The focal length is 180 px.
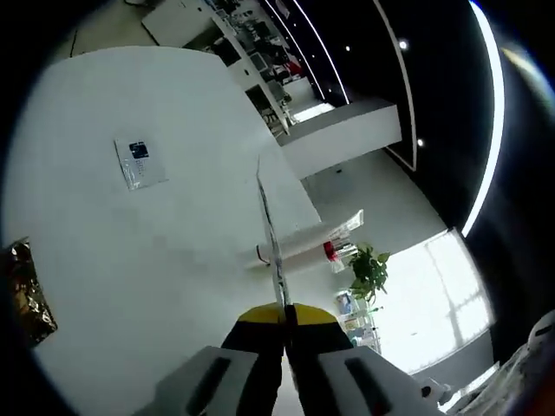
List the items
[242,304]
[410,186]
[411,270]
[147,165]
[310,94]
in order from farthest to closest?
[310,94] → [410,186] → [411,270] → [242,304] → [147,165]

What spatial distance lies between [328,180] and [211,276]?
3.594m

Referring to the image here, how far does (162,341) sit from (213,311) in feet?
0.254

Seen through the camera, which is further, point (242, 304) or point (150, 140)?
point (242, 304)

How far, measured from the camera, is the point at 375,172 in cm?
322.4

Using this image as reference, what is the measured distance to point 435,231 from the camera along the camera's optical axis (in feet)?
6.964

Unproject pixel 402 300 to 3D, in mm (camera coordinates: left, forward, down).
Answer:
(-1551, 1893, 1080)

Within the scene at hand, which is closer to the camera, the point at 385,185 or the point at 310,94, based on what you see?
the point at 385,185

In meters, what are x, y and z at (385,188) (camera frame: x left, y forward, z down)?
(-1.801, 2.935, -0.551)

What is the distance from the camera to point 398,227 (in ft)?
8.113

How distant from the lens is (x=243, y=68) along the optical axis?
1461 millimetres

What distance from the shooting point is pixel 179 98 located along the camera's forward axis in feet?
0.789

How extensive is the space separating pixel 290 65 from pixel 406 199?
5.016m

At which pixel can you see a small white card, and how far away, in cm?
(139,162), 14.4 cm

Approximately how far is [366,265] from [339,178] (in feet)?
9.076

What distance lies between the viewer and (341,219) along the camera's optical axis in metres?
0.216

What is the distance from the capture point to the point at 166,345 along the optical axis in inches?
4.06

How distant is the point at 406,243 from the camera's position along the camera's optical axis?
228.8cm
